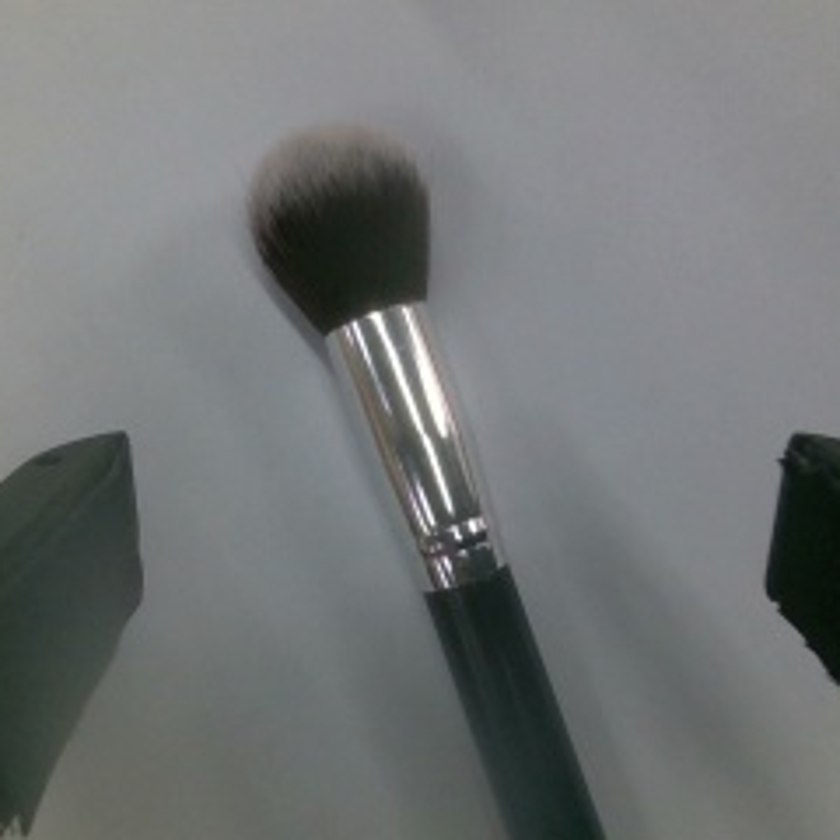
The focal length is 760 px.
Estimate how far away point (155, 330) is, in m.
0.16
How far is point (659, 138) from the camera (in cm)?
15.6
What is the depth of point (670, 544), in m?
0.15
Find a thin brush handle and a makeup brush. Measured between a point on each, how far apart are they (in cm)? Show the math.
Thin brush handle: pixel (509, 701), depth: about 13.5 cm
Makeup brush: pixel (341, 201), depth: about 13.3 cm
Offset across the image: about 9.3 cm
Depth offset = 13.5 - 13.3 = 0.2 cm
Straight-line distance = sqrt(offset across the image^2 + depth offset^2) = sqrt(9.3^2 + 0.2^2) = 9.3 cm
